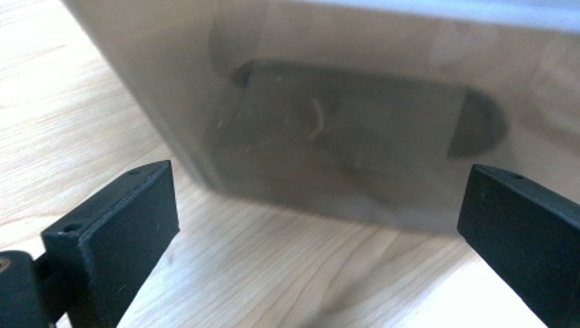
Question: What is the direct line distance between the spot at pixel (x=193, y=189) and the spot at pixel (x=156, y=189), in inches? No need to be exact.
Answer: Around 4 inches.

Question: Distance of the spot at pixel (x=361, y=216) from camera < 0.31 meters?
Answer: yes

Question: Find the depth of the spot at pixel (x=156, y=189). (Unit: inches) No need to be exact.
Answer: The camera is 3 inches from the spot at pixel (x=156, y=189).

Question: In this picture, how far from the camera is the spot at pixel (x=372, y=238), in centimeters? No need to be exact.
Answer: 15 centimeters or so.

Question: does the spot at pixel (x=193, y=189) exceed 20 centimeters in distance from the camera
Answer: no

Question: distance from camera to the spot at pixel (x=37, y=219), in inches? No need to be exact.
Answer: Maybe 6 inches.

